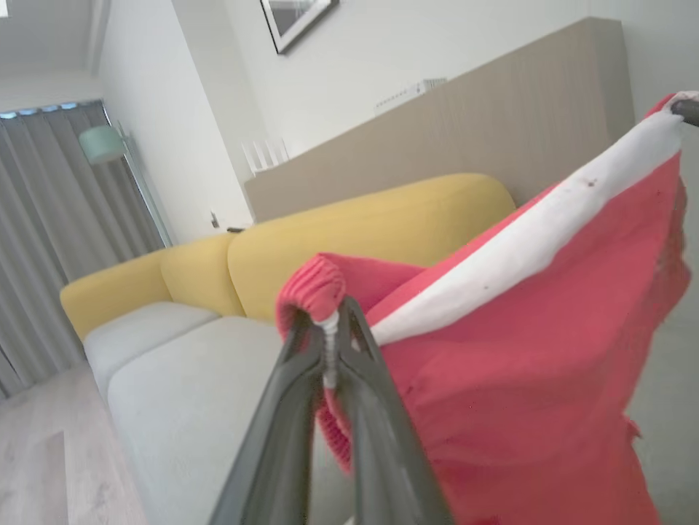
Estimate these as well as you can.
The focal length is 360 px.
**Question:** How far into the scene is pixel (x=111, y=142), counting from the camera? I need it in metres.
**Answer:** About 2.55 m.

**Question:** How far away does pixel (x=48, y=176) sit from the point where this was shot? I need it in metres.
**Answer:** About 2.71 m.

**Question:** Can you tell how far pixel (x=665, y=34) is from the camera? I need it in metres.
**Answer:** About 0.79 m.

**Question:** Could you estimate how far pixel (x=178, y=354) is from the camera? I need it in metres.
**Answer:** About 1.16 m.

